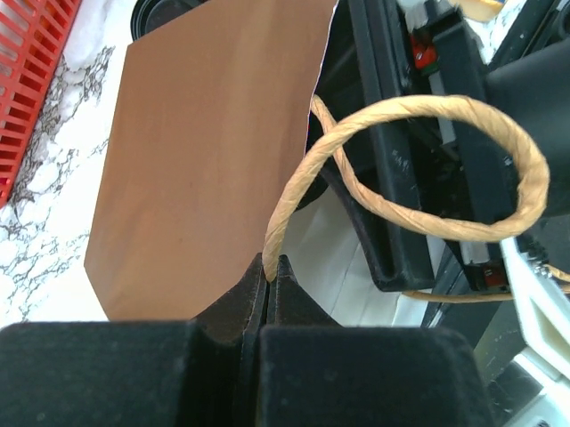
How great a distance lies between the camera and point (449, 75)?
0.379 feet

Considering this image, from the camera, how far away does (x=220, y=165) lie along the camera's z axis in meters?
0.178

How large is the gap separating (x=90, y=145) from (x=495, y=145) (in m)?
0.403

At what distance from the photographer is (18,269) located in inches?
15.07

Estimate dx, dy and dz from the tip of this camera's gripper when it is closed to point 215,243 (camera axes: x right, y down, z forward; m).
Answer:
(-0.029, -0.006, 0.023)

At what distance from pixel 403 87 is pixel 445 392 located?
3.73 inches

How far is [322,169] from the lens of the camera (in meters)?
0.118

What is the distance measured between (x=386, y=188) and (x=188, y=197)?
0.430 ft

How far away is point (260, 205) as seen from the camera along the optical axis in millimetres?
150

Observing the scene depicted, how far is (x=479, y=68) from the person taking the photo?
0.391ft

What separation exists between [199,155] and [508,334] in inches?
16.74

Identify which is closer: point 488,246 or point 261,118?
point 488,246

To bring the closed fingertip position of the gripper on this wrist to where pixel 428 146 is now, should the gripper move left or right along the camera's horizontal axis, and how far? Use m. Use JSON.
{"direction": "right", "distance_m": 0.056}

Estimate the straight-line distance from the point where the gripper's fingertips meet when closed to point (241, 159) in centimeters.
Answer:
5.1

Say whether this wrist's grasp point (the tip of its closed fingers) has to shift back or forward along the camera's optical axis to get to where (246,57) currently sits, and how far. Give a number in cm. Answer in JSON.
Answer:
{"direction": "forward", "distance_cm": 2.3}

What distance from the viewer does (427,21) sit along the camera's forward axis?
0.117 metres

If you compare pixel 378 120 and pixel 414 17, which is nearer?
pixel 378 120

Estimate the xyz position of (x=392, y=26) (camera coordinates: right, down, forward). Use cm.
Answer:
(3.4, -6.1, 11.0)

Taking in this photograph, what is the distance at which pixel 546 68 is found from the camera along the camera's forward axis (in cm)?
10.6

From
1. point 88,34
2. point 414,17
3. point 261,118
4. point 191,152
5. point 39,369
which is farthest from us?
point 88,34

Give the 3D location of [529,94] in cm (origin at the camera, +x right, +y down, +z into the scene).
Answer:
(7.5, -3.8, 10.7)

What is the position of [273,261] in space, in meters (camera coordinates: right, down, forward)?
(-0.005, 0.015, 0.120)

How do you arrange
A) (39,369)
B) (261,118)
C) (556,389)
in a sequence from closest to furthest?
(39,369), (556,389), (261,118)

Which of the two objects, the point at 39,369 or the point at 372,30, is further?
the point at 372,30

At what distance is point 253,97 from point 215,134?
32mm

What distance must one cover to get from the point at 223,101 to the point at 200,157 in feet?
0.108

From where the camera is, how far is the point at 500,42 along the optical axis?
413 mm
